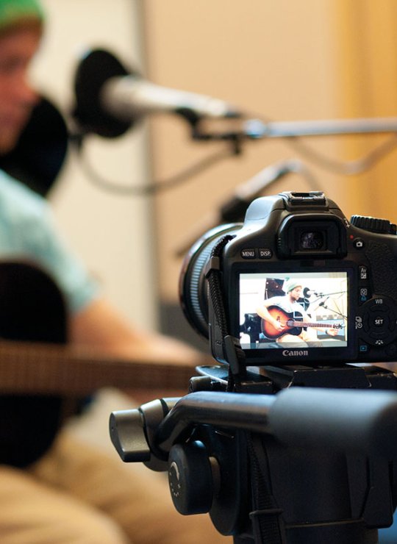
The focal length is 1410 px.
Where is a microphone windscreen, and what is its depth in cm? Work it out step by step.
Location: (92, 94)
Edge pixels: (95, 49), (99, 135)
Apparent size = sqrt((99 - 95)**2 + (135 - 49)**2) = 86 px
True size ~ 10.6 cm
Distance from the camera = focal length * true size / apparent size = 1410 * 10.6 / 86 = 173.8 cm
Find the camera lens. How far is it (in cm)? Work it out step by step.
Location: (198, 279)
Edge pixels: (190, 323), (212, 229)
Apparent size = sqrt((212 - 190)**2 + (323 - 229)**2) = 97 px
True size ~ 8.6 cm
Distance from the camera = focal length * true size / apparent size = 1410 * 8.6 / 97 = 125.0 cm
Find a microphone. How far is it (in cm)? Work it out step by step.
Location: (131, 98)
Edge pixels: (74, 89), (242, 114)
Apparent size = sqrt((242 - 74)**2 + (114 - 89)**2) = 170 px
True size ~ 20.7 cm
Distance from the camera = focal length * true size / apparent size = 1410 * 20.7 / 170 = 171.7 cm
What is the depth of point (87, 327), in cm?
226.2
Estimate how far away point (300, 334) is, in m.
1.159
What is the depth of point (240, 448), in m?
1.153
